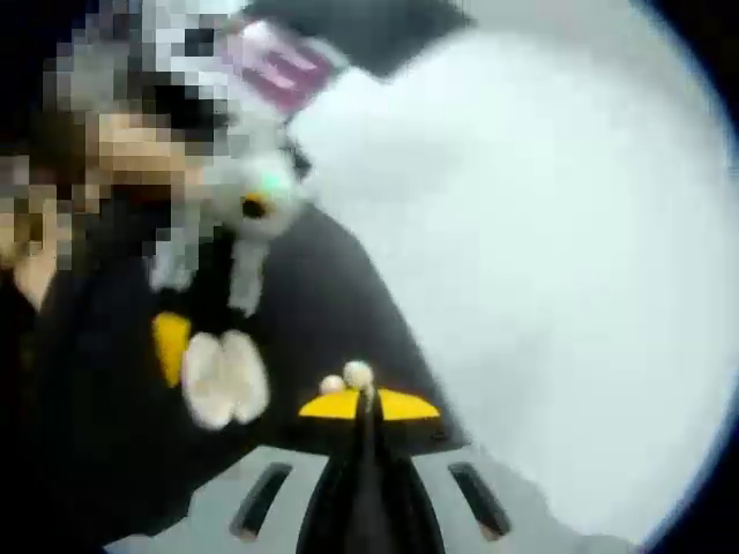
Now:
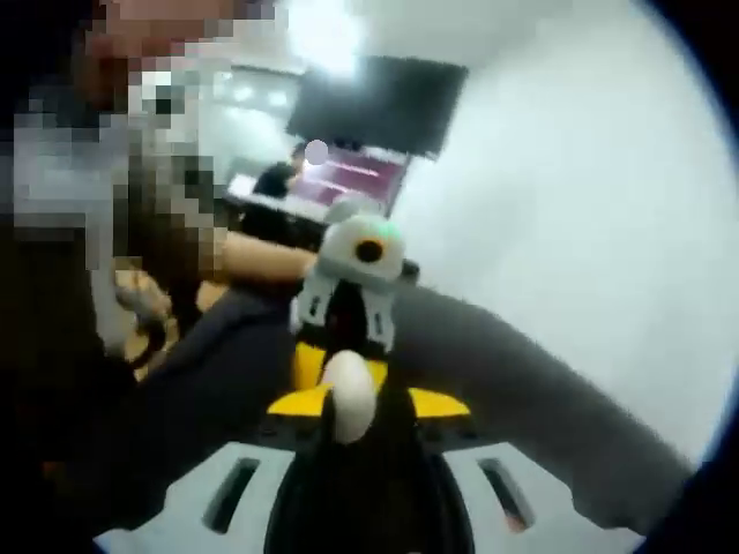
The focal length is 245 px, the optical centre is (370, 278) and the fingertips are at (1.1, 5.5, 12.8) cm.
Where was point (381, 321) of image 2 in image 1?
[250, 278]
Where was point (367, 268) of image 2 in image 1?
[254, 223]
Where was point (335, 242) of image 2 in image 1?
[224, 190]
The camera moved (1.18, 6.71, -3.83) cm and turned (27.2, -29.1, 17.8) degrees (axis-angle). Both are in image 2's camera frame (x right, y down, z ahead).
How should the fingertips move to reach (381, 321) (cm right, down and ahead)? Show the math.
Match in image 1: (250, 278)
Lens distortion: small
With the camera's turn undone = (250, 278) rotated by (-27.2, 29.1, -17.8) degrees = (401, 418)
Disparity in y = 418 - 321 = 97 px
Pixels from centre = 418 - 278 = 140 px
Depth = (focal length * move down - pixels from centre * move ahead) / disparity = (245 * 6.71 - 140 * (-3.83)) / 97 = (1643.95 - (-536.2)) / 97 = 2180.15 / 97 = 22.5 cm
Right of the camera = (x - centre x) * depth / focal length = (381 - 370) * 22.5 / 245 = 1.0 cm
Down from the camera = (y - centre y) * depth / focal length = (321 - 278) * 22.5 / 245 = 3.9 cm
From the fingertips = (right, down, depth) - fingertips = (1.0, 3.9, 22.5) - (1.1, 5.5, 12.8) = (-0.1, -1.6, 9.7) cm
Between the fingers? no
